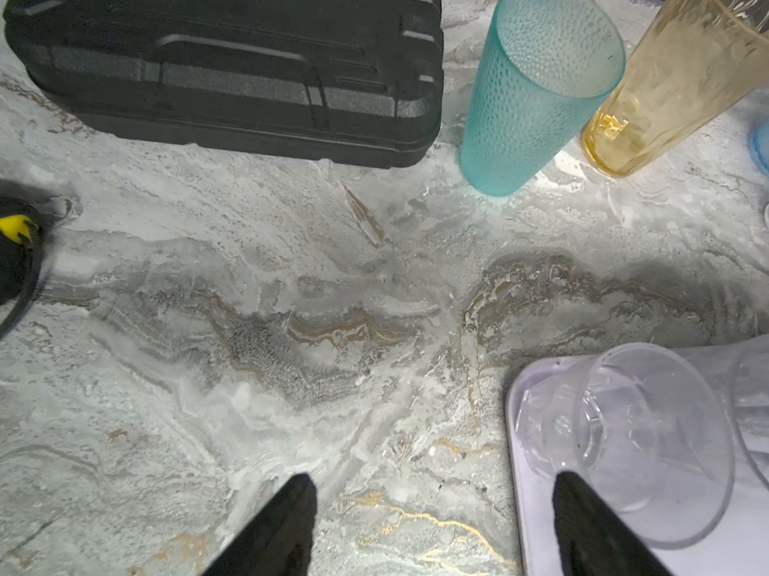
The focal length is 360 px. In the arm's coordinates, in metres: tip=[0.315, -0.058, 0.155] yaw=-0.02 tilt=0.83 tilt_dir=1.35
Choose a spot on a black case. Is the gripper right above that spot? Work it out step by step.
Black case: pixel (303, 72)
Where the gripper would land: (390, 455)
Gap right in the image ≈ -0.066 m
Gap up in the image ≈ 0.205 m
Image right, in the arm's axes = (cos(yaw), sin(yaw)) = (cos(-0.02), sin(-0.02)) = (1.000, -0.020)
Image up, in the arm's axes = (-sin(yaw), cos(yaw)) = (0.020, 1.000)
Move = gap right × image right + gap up × image up = -0.066 × (1.000, -0.020) + 0.205 × (0.020, 1.000) = (-0.062, 0.206) m
Target = tip + move = (0.315, -0.058) + (-0.062, 0.206) = (0.253, 0.148) m
Distance to move = √((-0.062)² + 0.206²) = 0.215 m
Lined up (within 0.02 m)? 0.215 ≥ 0.02, so no
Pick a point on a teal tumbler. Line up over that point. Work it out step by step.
Teal tumbler: pixel (547, 47)
Where the gripper would land: (390, 455)
Gap right in the image ≈ 0.083 m
Gap up in the image ≈ 0.230 m
Image right, in the arm's axes = (cos(yaw), sin(yaw)) = (cos(-0.02), sin(-0.02)) = (1.000, -0.020)
Image up, in the arm's axes = (-sin(yaw), cos(yaw)) = (0.020, 1.000)
Move = gap right × image right + gap up × image up = 0.083 × (1.000, -0.020) + 0.230 × (0.020, 1.000) = (0.088, 0.228) m
Target = tip + move = (0.315, -0.058) + (0.088, 0.228) = (0.403, 0.170) m
Distance to move = √(0.088² + 0.228²) = 0.244 m
Lined up before moving (within 0.02 m)? 0.244 ≥ 0.02, so no
